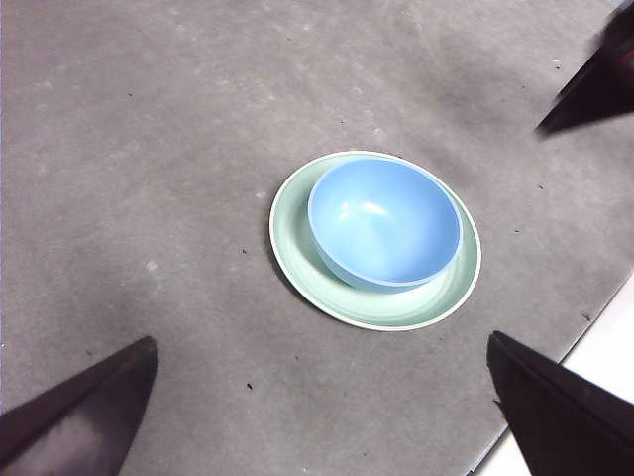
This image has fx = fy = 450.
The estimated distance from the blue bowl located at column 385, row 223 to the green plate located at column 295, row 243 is 10 centimetres.
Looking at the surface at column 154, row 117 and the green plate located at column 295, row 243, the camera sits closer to the green plate located at column 295, row 243.
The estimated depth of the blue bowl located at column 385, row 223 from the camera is 45 centimetres.
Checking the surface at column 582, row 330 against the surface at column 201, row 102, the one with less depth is the surface at column 582, row 330.
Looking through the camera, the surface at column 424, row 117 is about 56 centimetres away.
